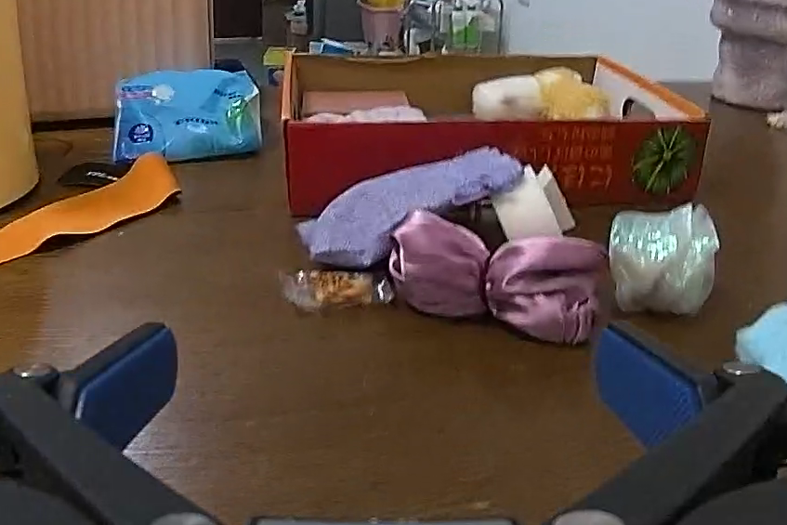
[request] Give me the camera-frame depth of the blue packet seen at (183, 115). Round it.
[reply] 57 centimetres
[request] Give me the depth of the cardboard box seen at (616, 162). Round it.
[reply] 50 centimetres
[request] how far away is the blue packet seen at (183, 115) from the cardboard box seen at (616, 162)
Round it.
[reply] 35 centimetres
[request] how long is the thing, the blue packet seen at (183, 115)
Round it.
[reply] 12 centimetres
